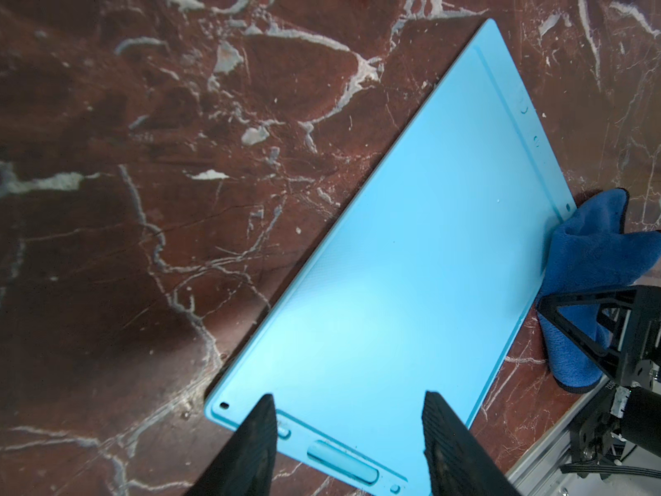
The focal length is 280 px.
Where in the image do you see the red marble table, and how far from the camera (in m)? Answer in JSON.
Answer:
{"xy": [82, 215], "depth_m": 0.115}

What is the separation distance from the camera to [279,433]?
0.511ft

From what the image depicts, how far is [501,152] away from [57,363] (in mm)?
278

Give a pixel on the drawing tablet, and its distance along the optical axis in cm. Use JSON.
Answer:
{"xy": [404, 266], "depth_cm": 17.9}

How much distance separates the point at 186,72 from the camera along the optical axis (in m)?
0.123

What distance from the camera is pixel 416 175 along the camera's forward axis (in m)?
0.176

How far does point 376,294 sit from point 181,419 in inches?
4.56

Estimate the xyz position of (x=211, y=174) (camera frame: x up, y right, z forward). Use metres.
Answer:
(0.031, -0.054, 0.131)

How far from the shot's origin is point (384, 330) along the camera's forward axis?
0.583 ft

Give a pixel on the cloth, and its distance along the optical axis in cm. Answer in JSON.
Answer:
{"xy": [588, 257], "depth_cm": 22.0}

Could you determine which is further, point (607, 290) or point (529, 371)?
point (529, 371)

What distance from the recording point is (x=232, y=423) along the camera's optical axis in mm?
145

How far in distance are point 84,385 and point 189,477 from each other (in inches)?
2.52

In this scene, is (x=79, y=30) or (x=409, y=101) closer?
(x=79, y=30)

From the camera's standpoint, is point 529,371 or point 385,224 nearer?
point 385,224

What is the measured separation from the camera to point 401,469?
0.646 feet

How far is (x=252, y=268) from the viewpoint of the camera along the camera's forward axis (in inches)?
5.60

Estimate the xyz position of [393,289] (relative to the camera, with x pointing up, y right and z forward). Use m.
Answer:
(-0.025, 0.041, 0.177)

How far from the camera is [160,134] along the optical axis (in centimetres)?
12.2

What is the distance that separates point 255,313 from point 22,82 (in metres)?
0.117
